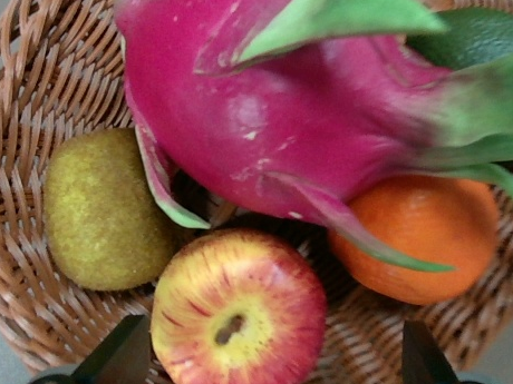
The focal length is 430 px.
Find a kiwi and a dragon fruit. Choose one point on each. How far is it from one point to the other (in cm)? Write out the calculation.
Kiwi: pixel (113, 240), depth ≈ 16.5 cm
Dragon fruit: pixel (273, 81), depth ≈ 12.8 cm
Offset across the image ≈ 8.3 cm
Depth offset = 16.5 − 12.8 = 3.7 cm
Distance = √(offset across the image² + depth offset²) = √(8.3² + 3.7²) = 9.1 cm
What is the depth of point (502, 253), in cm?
20.6
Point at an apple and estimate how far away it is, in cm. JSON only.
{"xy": [239, 311], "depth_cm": 16.3}
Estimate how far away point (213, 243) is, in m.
0.170
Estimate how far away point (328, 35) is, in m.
0.110
